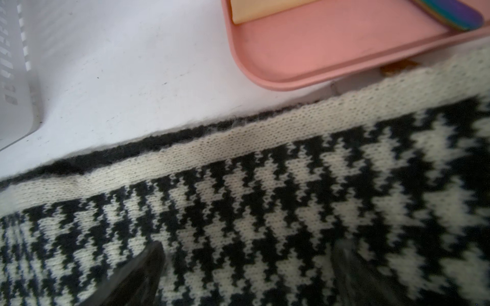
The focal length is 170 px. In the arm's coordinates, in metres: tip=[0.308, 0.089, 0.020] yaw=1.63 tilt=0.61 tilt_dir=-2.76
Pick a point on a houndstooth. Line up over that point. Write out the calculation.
Houndstooth: pixel (265, 211)
Where the gripper would land: (246, 247)
Gap right in the image ≈ 0.010 m
Gap up in the image ≈ 0.019 m
Image right, in the arm's axes = (cos(yaw), sin(yaw)) = (cos(1.63), sin(1.63)) = (-0.059, 0.998)
Image up, in the arm's axes = (-sin(yaw), cos(yaw)) = (-0.998, -0.059)
Move = gap right × image right + gap up × image up = 0.010 × (-0.059, 0.998) + 0.019 × (-0.998, -0.059) = (-0.020, 0.009) m
New position = tip + move = (0.308, 0.089) + (-0.020, 0.009) = (0.288, 0.098) m
Distance to move = √((-0.020)² + 0.009²) = 0.022 m
Lined up to begin with (within 0.02 m)? 0.022 ≥ 0.02, so no
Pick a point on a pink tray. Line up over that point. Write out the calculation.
Pink tray: pixel (291, 52)
Where the gripper would land: (246, 247)
Gap right in the image ≈ 0.027 m
Gap up in the image ≈ 0.112 m
Image right, in the arm's axes = (cos(yaw), sin(yaw)) = (cos(1.63), sin(1.63)) = (-0.059, 0.998)
Image up, in the arm's axes = (-sin(yaw), cos(yaw)) = (-0.998, -0.059)
Move = gap right × image right + gap up × image up = 0.027 × (-0.059, 0.998) + 0.112 × (-0.998, -0.059) = (-0.113, 0.020) m
New position = tip + move = (0.308, 0.089) + (-0.113, 0.020) = (0.195, 0.109) m
Distance to move = √((-0.113)² + 0.020²) = 0.115 m
Lined up to begin with (within 0.02 m)? 0.115 ≥ 0.02, so no
